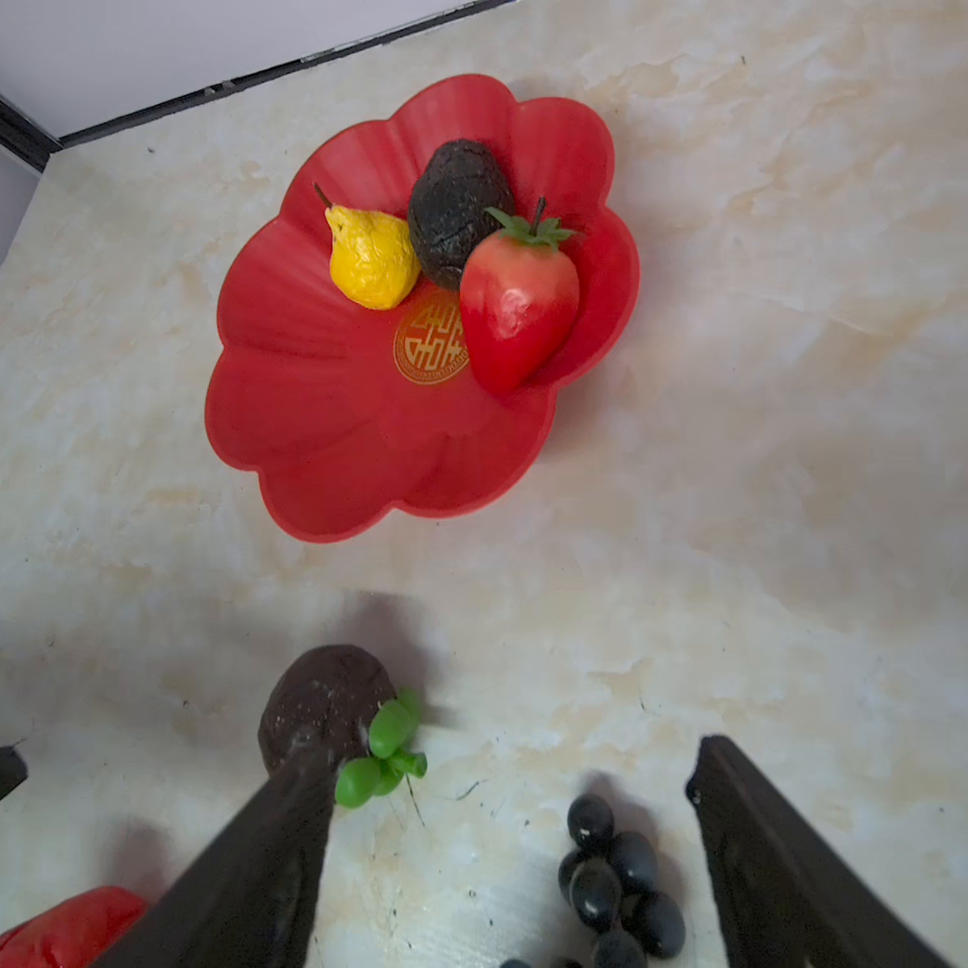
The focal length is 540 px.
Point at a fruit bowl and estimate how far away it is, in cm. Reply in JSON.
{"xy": [347, 405], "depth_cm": 33.5}
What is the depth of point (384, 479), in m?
0.289
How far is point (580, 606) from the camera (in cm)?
25.2
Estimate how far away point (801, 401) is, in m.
0.243
